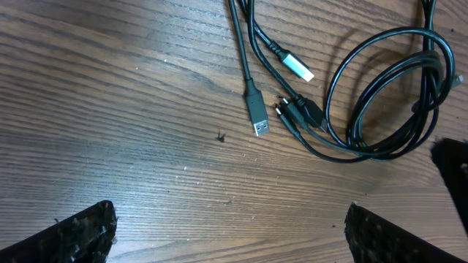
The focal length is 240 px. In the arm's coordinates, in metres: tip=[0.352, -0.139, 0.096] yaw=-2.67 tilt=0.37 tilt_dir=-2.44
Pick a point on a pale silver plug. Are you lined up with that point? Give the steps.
Pale silver plug: pixel (296, 67)
Where the gripper would land: (186, 128)
Offset right in the picture ≈ 0.090 m
Offset up in the picture ≈ 0.045 m
Picture right, in the arm's axes = (cos(yaw), sin(yaw)) = (cos(-2.67), sin(-2.67)) = (-0.891, -0.454)
Picture up, in the arm's axes = (-sin(yaw), cos(yaw)) = (0.454, -0.891)
Move = offset right * picture right + offset up * picture up = 0.090 * (-0.891, -0.454) + 0.045 * (0.454, -0.891) = (-0.060, -0.081) m
New position = tip + move = (0.352, -0.139) + (-0.060, -0.081) = (0.292, -0.220) m
Distance to move = sqrt((-0.060)^2 + (-0.081)^2) = 0.101 m
Lined up (within 0.02 m)? 0.101 >= 0.02, so no
